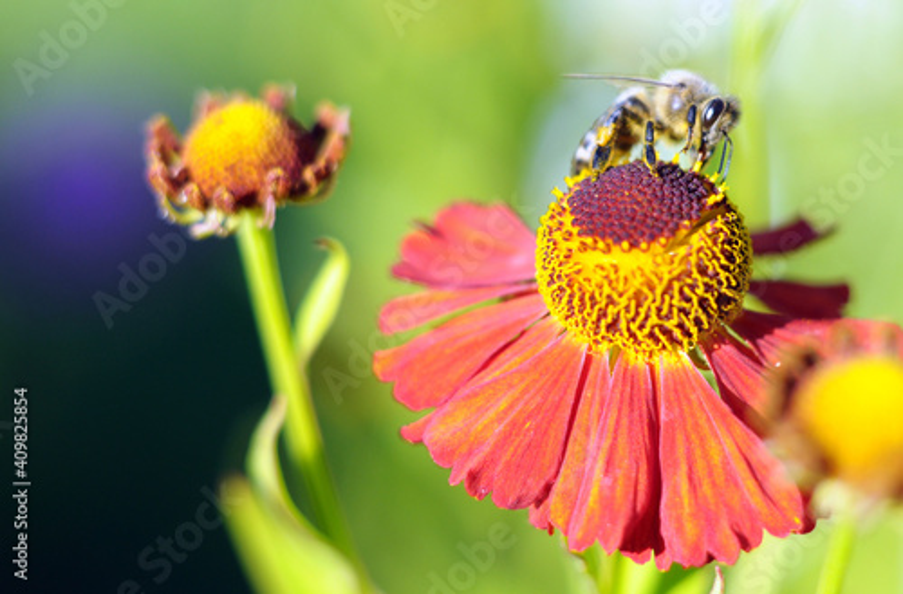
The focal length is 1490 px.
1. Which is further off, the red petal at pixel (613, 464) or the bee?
bee
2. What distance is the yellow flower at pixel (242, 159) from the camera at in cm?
12.8
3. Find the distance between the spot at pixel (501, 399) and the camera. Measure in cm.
11.7
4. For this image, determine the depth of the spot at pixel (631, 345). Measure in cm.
11.9
